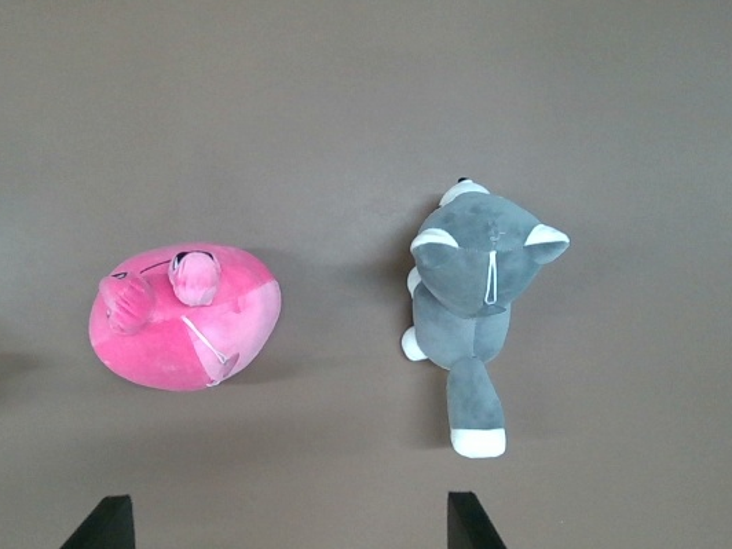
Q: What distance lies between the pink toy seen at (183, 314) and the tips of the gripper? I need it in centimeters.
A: 32.1 cm from the fingertips.
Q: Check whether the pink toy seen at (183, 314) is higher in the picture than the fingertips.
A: Yes.
